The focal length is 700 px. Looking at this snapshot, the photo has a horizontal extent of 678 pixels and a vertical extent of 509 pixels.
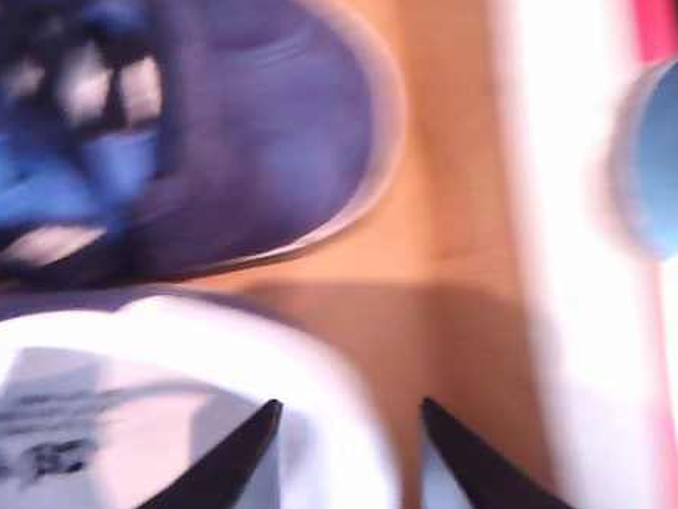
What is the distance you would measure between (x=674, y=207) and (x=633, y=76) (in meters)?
0.152

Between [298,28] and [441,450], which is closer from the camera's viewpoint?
[441,450]

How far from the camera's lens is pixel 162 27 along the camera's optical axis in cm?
16.8

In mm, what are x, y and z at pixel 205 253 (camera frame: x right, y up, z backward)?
(-35, 0, -185)

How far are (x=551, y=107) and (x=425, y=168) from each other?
7.3cm

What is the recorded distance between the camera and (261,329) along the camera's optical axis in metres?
0.155

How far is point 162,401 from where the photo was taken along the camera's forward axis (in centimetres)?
19.2

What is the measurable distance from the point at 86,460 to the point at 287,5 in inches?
5.18

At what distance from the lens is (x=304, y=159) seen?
0.186 m

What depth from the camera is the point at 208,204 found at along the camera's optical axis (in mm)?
173

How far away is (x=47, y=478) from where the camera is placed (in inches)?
7.13

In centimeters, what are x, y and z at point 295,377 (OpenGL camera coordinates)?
(-0.9, -2.5, -14.4)

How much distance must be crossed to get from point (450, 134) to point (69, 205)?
0.119m

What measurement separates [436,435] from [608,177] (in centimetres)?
7.7

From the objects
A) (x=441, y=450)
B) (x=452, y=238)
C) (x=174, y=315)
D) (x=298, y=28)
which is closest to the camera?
(x=441, y=450)

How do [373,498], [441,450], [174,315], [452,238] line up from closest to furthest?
[441,450] < [373,498] < [174,315] < [452,238]

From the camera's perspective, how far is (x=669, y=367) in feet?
0.488

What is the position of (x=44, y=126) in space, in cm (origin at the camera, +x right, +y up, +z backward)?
(-5.8, 2.5, -13.9)

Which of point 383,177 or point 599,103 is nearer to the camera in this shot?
point 599,103

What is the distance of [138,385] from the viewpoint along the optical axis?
191mm

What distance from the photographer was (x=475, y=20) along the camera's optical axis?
0.197 m

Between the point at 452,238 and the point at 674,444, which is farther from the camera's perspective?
the point at 452,238

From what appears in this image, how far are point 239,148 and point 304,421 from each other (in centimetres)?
7.1
